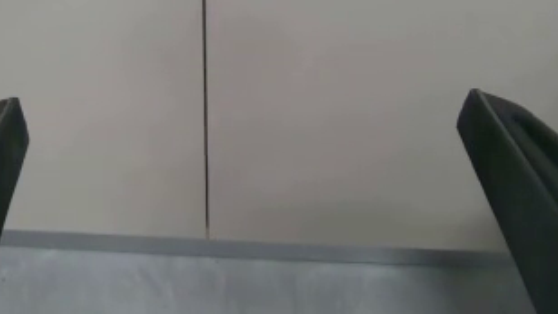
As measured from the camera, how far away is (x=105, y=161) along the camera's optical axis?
0.635 meters

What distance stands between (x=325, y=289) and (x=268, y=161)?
0.258 metres

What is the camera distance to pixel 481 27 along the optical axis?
0.534m

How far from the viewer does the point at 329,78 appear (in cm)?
56.6

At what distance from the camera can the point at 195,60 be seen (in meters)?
0.546

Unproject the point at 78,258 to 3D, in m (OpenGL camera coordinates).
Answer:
(-0.284, -0.144, -0.809)

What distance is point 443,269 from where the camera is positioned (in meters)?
0.863

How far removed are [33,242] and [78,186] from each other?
0.681 feet

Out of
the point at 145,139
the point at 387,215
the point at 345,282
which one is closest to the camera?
the point at 145,139

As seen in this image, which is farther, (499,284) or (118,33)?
(499,284)

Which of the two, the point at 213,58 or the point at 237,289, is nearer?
the point at 213,58

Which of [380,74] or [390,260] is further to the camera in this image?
[390,260]

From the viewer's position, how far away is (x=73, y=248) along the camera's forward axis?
2.679ft

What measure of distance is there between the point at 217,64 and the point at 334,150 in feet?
0.538

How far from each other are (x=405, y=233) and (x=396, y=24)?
0.299 m

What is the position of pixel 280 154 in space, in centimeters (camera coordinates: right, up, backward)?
(-0.1, 0.3, -63.8)

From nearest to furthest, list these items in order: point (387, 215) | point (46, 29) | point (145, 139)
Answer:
1. point (46, 29)
2. point (145, 139)
3. point (387, 215)

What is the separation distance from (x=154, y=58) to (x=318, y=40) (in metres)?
0.152

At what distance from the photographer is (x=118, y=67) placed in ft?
1.793

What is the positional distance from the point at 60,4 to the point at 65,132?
6.11 inches

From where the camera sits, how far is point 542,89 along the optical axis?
1.918 feet

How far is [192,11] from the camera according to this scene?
0.509 m

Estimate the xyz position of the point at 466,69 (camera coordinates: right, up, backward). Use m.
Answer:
(0.169, 0.081, -0.566)
